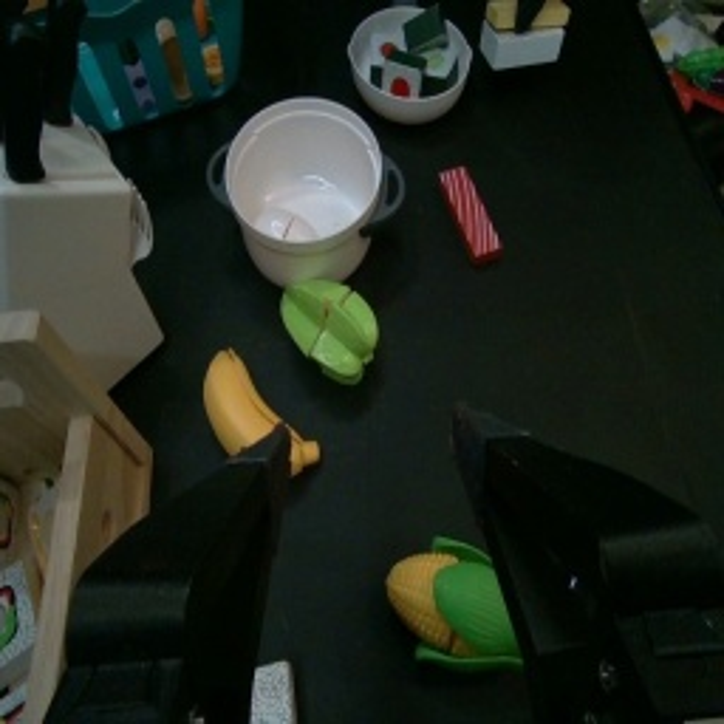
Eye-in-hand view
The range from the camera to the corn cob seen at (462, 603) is 23.8 centimeters.
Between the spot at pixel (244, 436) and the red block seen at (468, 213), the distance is 24.0 centimeters.
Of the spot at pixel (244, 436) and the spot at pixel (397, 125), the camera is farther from the spot at pixel (397, 125).
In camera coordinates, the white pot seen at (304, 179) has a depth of 40.0 centimeters.
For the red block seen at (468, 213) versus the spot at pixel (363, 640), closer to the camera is the spot at pixel (363, 640).
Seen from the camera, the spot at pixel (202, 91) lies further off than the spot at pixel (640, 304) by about 6.7 centimeters.
